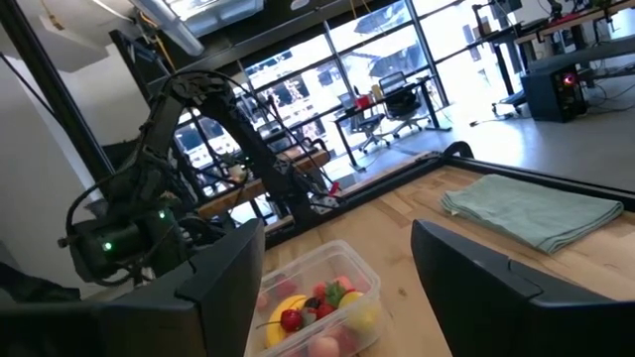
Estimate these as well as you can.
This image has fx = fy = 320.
Depth of the spot at x=368, y=60 from the viewer? Reply in plain English.
=> Roughly 4.2 m.
Length of the straight line joining the spot at x=503, y=21 and the spot at x=466, y=82? Reply in plain English.
=> Just about 1.0 m.
Quick sanity check: the spot at x=34, y=246 more than 1 m out from the camera? Return a boolean.
=> true
The spot at x=81, y=70 closer than 9 m to the lens? Return a boolean.
=> true
